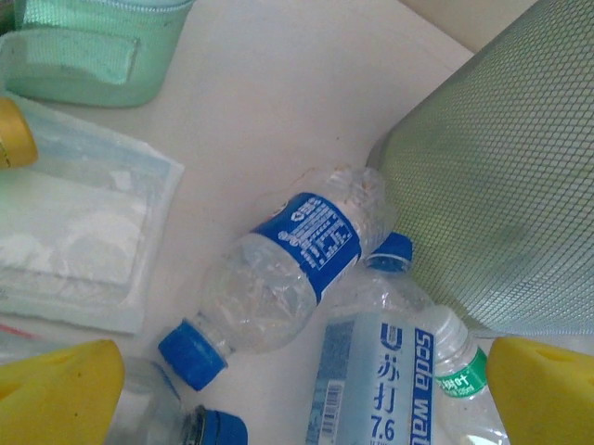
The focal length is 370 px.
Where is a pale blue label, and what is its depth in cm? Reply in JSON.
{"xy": [374, 384], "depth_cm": 18.4}
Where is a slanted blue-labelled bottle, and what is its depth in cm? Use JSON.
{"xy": [261, 292], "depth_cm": 17.3}
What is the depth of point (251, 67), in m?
0.288
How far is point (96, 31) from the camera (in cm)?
16.3
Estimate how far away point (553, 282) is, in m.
0.204
